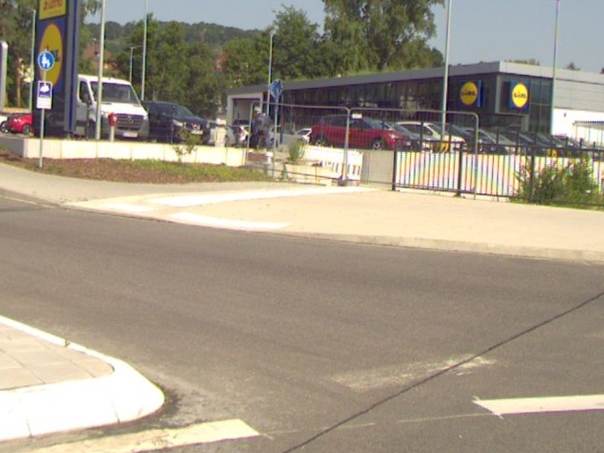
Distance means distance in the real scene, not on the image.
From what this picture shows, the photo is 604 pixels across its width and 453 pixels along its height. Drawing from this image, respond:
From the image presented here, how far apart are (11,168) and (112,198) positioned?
4711 millimetres

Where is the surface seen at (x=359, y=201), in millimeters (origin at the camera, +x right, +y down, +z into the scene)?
(1088, -496, 17822)

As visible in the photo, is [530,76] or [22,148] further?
[530,76]

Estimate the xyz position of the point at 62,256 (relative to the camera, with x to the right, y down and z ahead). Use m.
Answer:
(-2.72, 0.33, 9.73)

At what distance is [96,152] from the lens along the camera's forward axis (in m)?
22.7

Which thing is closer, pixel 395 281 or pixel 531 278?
pixel 395 281

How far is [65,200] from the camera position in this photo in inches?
588

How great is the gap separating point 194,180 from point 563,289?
1270cm

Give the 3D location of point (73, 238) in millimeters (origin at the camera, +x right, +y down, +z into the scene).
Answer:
(-2957, 153, 11082)

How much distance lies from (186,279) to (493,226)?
7.24 metres

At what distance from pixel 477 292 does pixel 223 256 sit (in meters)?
2.96

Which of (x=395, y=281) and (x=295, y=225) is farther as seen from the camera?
(x=295, y=225)

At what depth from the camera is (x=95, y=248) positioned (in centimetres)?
1032

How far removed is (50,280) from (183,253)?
7.74 feet

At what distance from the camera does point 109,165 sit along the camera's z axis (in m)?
21.4

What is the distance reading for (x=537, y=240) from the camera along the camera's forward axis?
13.2m

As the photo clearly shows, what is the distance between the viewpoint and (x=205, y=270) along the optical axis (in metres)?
9.51

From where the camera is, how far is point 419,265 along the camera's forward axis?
1092 cm

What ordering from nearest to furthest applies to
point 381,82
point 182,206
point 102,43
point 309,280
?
point 309,280 → point 182,206 → point 102,43 → point 381,82

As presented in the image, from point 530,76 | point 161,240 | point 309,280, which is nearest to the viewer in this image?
point 309,280

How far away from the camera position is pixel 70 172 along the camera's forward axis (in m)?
19.5

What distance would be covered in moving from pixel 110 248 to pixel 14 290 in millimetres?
2717

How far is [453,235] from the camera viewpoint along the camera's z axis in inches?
512
